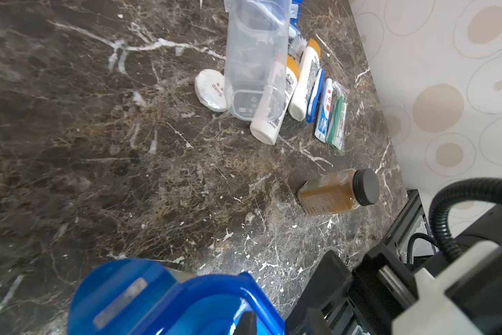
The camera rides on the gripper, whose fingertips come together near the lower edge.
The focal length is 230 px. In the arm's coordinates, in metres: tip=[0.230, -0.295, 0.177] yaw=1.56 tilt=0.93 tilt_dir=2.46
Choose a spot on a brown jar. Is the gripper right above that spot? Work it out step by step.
Brown jar: pixel (332, 196)
Spot straight below the gripper: (280, 323)
Error right in the picture ≈ 0.173 m
Error up in the picture ≈ 0.089 m
Picture right, in the arm's axes = (cos(yaw), sin(yaw)) = (cos(1.56), sin(1.56)) = (0.011, 1.000)
Picture up, in the arm's axes = (-sin(yaw), cos(yaw)) = (-1.000, 0.011)
Move = error right · picture right + error up · picture up = 0.173 · (0.011, 1.000) + 0.089 · (-1.000, 0.011) = (-0.087, 0.174) m
Goal = tip + move = (0.230, -0.295) + (-0.087, 0.174) = (0.143, -0.121) m
Distance to move = √((-0.087)² + 0.174²) = 0.195 m
Lined up (within 0.02 m)? 0.195 ≥ 0.02, so no
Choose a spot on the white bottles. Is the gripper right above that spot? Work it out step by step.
White bottles: pixel (305, 80)
Spot straight below the gripper: (280, 323)
Error right in the picture ≈ 0.157 m
Error up in the picture ≈ 0.258 m
Picture right, in the arm's axes = (cos(yaw), sin(yaw)) = (cos(1.56), sin(1.56)) = (0.011, 1.000)
Picture up, in the arm's axes = (-sin(yaw), cos(yaw)) = (-1.000, 0.011)
Move = error right · picture right + error up · picture up = 0.157 · (0.011, 1.000) + 0.258 · (-1.000, 0.011) = (-0.256, 0.160) m
Goal = tip + move = (0.230, -0.295) + (-0.256, 0.160) = (-0.026, -0.135) m
Distance to move = √((-0.256)² + 0.160²) = 0.302 m
Lined up (within 0.02 m)? 0.302 ≥ 0.02, so no
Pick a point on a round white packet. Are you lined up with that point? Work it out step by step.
Round white packet: pixel (211, 90)
Spot straight below the gripper: (280, 323)
Error right in the picture ≈ 0.023 m (measured in the arm's xy plane; from this camera angle, the point appears left of the landing spot)
Error up in the picture ≈ 0.193 m
Picture right, in the arm's axes = (cos(yaw), sin(yaw)) = (cos(1.56), sin(1.56)) = (0.011, 1.000)
Picture up, in the arm's axes = (-sin(yaw), cos(yaw)) = (-1.000, 0.011)
Move = error right · picture right + error up · picture up = 0.023 · (0.011, 1.000) + 0.193 · (-1.000, 0.011) = (-0.193, 0.025) m
Goal = tip + move = (0.230, -0.295) + (-0.193, 0.025) = (0.037, -0.270) m
Distance to move = √((-0.193)² + 0.025²) = 0.195 m
Lined up (within 0.02 m)? 0.195 ≥ 0.02, so no
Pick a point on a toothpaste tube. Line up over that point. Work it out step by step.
Toothpaste tube: pixel (324, 109)
Spot straight below the gripper: (280, 323)
Error right in the picture ≈ 0.222 m
Error up in the picture ≈ 0.245 m
Picture right, in the arm's axes = (cos(yaw), sin(yaw)) = (cos(1.56), sin(1.56)) = (0.011, 1.000)
Picture up, in the arm's axes = (-sin(yaw), cos(yaw)) = (-1.000, 0.011)
Move = error right · picture right + error up · picture up = 0.222 · (0.011, 1.000) + 0.245 · (-1.000, 0.011) = (-0.243, 0.225) m
Goal = tip + move = (0.230, -0.295) + (-0.243, 0.225) = (-0.013, -0.070) m
Distance to move = √((-0.243)² + 0.225²) = 0.331 m
Already lined up (within 0.02 m)? 0.331 ≥ 0.02, so no
